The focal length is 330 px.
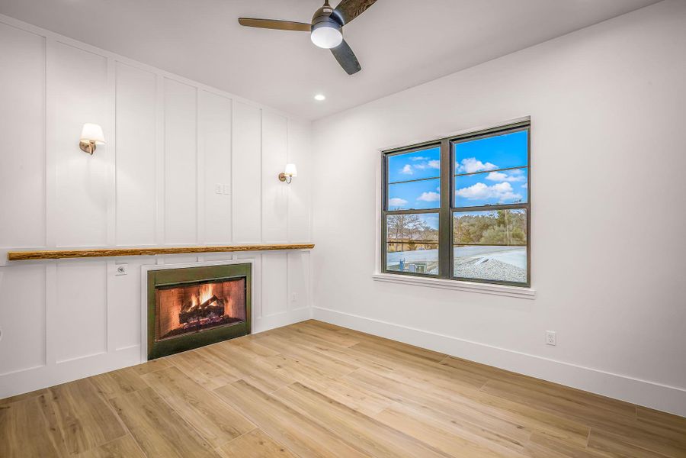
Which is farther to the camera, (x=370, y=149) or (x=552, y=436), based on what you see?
(x=370, y=149)

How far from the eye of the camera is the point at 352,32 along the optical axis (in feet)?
8.99

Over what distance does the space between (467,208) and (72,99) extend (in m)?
3.73

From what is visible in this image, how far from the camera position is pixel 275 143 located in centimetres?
444

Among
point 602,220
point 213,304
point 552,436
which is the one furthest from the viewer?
point 213,304

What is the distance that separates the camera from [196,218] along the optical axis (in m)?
3.66

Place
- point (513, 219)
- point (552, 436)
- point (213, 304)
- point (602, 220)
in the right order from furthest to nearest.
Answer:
1. point (213, 304)
2. point (513, 219)
3. point (602, 220)
4. point (552, 436)

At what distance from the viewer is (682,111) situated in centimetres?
234

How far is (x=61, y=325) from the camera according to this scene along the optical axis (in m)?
2.79

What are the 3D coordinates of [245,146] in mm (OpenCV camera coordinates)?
(-1190, -1013, 4098)

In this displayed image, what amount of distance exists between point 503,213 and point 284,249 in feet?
8.54

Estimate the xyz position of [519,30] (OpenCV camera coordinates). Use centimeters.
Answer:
(144, -161, 273)

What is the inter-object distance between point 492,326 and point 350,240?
1967 mm

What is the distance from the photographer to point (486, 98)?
3230mm

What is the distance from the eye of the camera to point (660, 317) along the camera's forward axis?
240 centimetres

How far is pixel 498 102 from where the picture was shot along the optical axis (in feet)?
10.4

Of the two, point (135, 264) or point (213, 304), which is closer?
point (135, 264)

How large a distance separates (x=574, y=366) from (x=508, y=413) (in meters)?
0.83

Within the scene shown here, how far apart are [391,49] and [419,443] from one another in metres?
3.05

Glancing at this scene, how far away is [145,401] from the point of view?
2.49m

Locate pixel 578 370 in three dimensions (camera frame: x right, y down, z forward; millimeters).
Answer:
(1896, 1137, 2689)

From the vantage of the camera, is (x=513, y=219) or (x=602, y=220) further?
(x=513, y=219)

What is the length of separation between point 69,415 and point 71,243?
1.36 m
